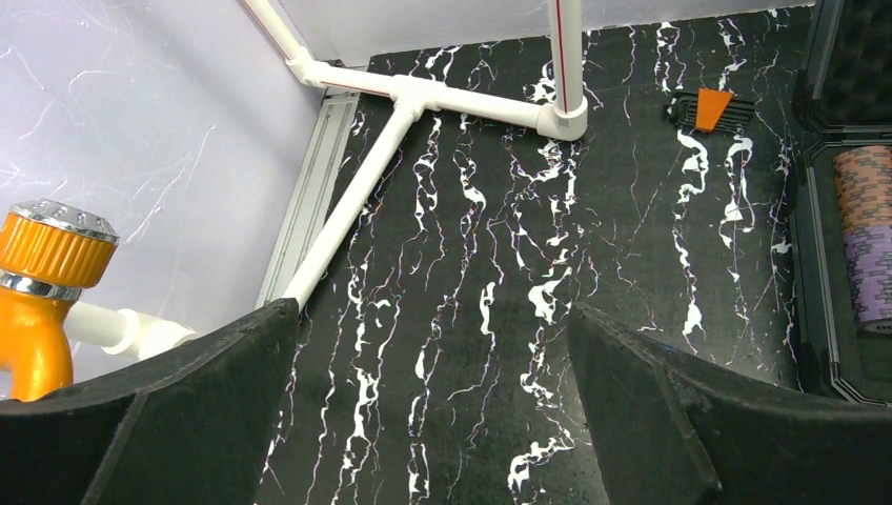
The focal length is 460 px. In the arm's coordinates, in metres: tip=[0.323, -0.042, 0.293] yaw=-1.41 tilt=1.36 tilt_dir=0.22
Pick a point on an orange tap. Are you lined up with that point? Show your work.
Orange tap: pixel (57, 239)
Where the gripper would land if it went straight down: (518, 420)
Offset right in the image: about -0.146 m
Offset up in the image: about 0.035 m
Image right, in the arm's axes = (cos(yaw), sin(yaw)) = (cos(-1.41), sin(-1.41)) = (0.160, -0.987)
Image up, in the arm's axes = (-sin(yaw), cos(yaw)) = (0.987, 0.160)
Move = offset right * image right + offset up * image up = -0.146 * (0.160, -0.987) + 0.035 * (0.987, 0.160) = (0.011, 0.150) m
Goal = tip + move = (0.323, -0.042) + (0.011, 0.150) = (0.334, 0.108) m
Length of the move = sqrt(0.011^2 + 0.150^2) = 0.150 m
Lined up (within 0.02 m)? 0.150 >= 0.02, so no
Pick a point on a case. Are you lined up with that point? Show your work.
Case: pixel (844, 79)
Where the gripper would land if it went straight down: (518, 420)
Offset right in the image: about 0.286 m
Offset up in the image: about 0.238 m
Image right, in the arm's axes = (cos(yaw), sin(yaw)) = (cos(-1.41), sin(-1.41)) = (0.160, -0.987)
Image up, in the arm's axes = (-sin(yaw), cos(yaw)) = (0.987, 0.160)
Move = offset right * image right + offset up * image up = 0.286 * (0.160, -0.987) + 0.238 * (0.987, 0.160) = (0.281, -0.244) m
Goal = tip + move = (0.323, -0.042) + (0.281, -0.244) = (0.604, -0.286) m
Length of the move = sqrt(0.281^2 + (-0.244)^2) = 0.372 m
Lined up (within 0.02 m)? 0.372 >= 0.02, so no
